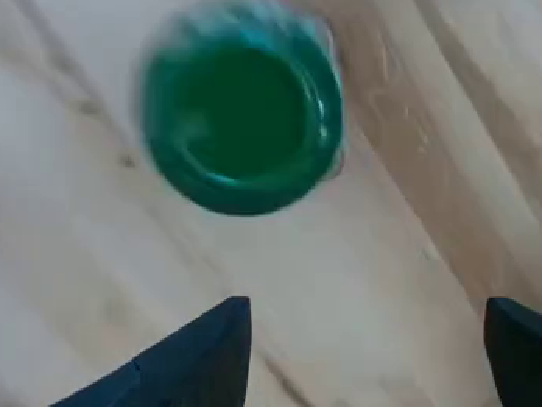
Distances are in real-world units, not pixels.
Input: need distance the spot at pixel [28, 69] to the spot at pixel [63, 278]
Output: 95 millimetres
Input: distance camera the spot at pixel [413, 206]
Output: 219 millimetres
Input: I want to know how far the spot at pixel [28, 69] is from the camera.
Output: 225 millimetres
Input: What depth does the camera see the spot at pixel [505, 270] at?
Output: 221 millimetres
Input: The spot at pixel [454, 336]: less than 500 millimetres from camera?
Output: yes
